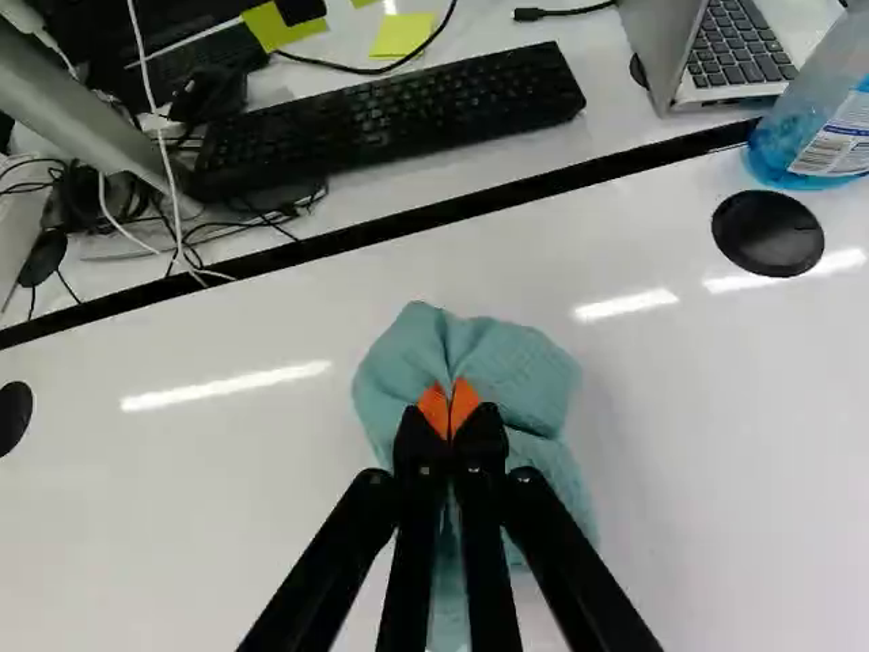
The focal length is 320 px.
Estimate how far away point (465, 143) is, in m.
0.363
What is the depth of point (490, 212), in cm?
33.7
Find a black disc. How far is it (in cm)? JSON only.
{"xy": [765, 230], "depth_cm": 28.0}
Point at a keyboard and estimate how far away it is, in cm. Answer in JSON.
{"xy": [513, 91], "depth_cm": 34.2}
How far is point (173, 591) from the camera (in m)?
0.269
